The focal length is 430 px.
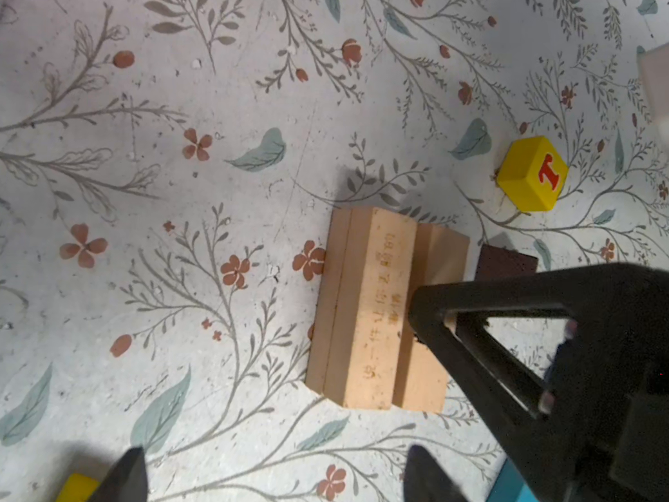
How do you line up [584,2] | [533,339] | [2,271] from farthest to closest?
[584,2] → [533,339] → [2,271]

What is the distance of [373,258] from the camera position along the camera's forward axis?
0.179 m

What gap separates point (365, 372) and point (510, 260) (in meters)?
0.122

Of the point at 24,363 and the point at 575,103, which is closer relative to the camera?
the point at 24,363

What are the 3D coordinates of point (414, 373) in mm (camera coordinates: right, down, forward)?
(32, 48, 193)

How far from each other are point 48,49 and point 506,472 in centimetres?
30.1

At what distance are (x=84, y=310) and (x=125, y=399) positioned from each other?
0.035 m

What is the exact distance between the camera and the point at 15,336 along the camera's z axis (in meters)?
0.131

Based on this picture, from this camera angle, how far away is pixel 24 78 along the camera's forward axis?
0.128m

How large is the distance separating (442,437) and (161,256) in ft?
0.575

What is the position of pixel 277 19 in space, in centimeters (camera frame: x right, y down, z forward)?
(-2.5, -9.3, 18.0)

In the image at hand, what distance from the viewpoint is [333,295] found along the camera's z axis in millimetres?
189

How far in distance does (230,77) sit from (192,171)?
4.0 centimetres

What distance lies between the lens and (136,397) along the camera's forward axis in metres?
0.155

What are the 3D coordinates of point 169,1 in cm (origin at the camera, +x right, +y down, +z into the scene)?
(-6.3, -8.9, 15.4)

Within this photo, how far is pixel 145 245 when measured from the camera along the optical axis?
0.154m

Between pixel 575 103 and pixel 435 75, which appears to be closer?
pixel 435 75

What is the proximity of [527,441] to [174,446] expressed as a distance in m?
0.121

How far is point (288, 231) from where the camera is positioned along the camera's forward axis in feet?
0.618

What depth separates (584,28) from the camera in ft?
1.024

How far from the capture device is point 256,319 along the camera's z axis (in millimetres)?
182

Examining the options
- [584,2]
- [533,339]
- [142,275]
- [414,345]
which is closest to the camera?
[142,275]

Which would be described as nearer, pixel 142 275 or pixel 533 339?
pixel 142 275
